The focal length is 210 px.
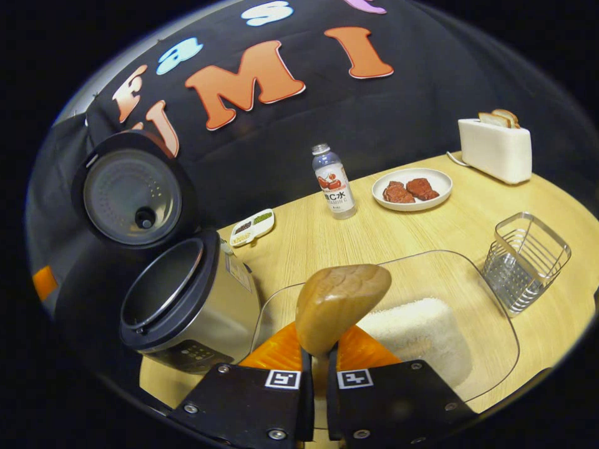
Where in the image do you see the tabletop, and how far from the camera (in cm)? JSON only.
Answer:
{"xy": [415, 231], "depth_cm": 33.3}

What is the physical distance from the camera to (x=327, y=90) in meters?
0.499

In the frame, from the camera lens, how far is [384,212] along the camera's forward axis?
1.430 ft

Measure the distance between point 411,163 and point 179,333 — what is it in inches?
31.84

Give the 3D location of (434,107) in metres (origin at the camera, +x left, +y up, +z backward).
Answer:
(-0.474, 0.491, -0.472)

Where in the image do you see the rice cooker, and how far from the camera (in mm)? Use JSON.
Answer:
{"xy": [191, 305], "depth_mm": 169}

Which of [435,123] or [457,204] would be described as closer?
[457,204]

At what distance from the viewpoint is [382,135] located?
22.65 inches

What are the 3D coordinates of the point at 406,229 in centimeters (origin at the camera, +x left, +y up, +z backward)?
(-20.8, -1.1, -35.1)

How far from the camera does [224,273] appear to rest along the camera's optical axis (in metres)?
0.236

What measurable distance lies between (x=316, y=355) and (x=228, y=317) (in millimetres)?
152

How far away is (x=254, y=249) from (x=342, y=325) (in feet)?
1.590

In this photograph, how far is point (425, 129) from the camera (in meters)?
0.533

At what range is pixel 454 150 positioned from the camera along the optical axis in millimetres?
560

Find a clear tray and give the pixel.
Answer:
(478,299)

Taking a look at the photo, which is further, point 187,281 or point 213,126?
point 213,126

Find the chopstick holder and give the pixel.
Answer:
[525, 262]

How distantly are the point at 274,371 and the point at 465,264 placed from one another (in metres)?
0.301

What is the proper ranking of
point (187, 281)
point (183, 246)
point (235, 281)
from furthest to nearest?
point (183, 246)
point (235, 281)
point (187, 281)

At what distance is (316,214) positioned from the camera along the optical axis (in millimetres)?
566

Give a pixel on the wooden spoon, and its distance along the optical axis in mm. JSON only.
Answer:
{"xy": [340, 302], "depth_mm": 73}

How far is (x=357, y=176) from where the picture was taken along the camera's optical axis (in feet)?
2.207
